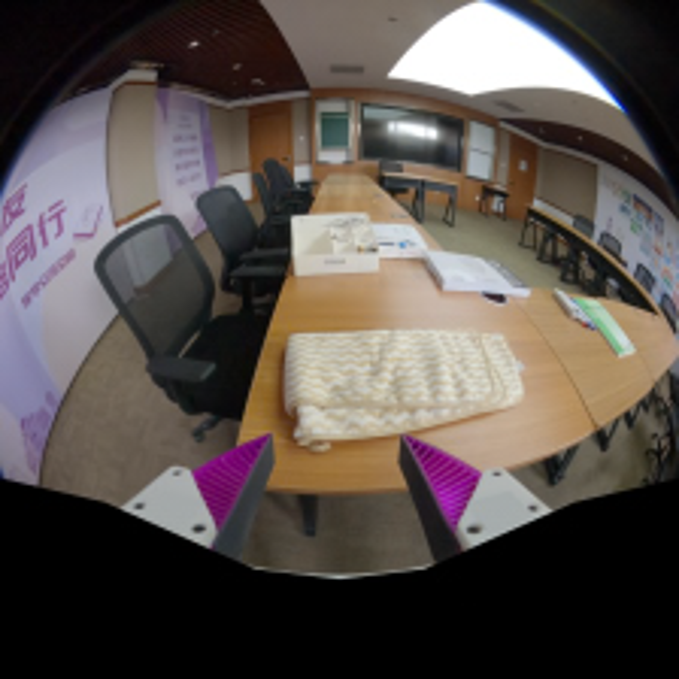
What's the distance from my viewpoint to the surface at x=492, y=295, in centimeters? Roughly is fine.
59
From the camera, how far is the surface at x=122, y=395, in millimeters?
1200
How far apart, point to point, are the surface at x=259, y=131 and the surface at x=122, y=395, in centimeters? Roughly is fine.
546
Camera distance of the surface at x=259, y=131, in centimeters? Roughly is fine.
404
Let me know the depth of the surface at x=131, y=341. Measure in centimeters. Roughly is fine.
161
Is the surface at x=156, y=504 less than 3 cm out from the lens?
Nope
